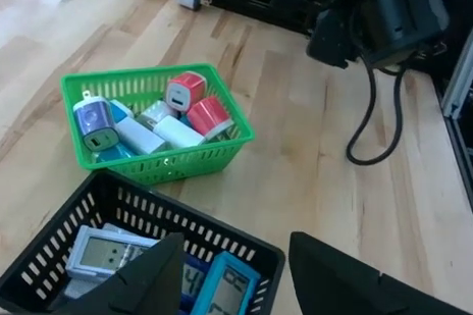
1. For reaching the black basket at pixel (111, 200), does the bright green slatted basket at pixel (135, 86) go up or down in the picture?
down
2. Considering the gripper fingers open to 300 millimeters, is the bright green slatted basket at pixel (135, 86) narrow enough to fit between them?
Yes.
